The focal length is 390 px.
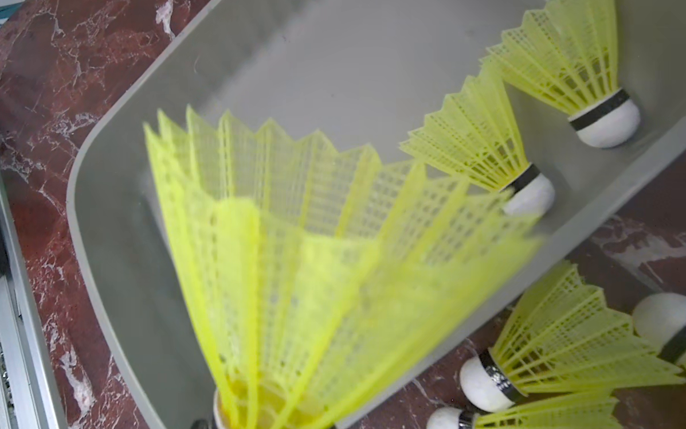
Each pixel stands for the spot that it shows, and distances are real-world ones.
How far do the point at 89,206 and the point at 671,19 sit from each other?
0.36 metres

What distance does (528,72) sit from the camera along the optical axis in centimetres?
24.1

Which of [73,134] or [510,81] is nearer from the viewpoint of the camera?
[510,81]

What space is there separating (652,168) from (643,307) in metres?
0.07

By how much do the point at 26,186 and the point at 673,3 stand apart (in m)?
0.51

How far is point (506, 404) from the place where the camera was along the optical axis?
209 millimetres

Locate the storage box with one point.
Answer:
(99,236)

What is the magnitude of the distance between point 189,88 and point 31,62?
28.8 cm

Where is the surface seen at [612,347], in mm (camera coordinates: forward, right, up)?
(184, 105, -50)

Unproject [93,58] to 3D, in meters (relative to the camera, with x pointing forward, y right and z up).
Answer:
(0.379, -0.275, 0.162)

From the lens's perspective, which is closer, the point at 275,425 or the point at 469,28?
the point at 275,425

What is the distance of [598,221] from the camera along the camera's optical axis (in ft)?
0.61

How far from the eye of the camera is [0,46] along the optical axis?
429 millimetres

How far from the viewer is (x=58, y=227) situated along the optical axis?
32.4cm

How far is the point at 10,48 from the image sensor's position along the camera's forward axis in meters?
0.42

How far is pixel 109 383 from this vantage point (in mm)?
270

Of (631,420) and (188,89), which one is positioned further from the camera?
(188,89)

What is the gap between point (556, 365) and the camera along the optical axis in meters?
0.20

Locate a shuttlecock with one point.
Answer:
(301, 265)
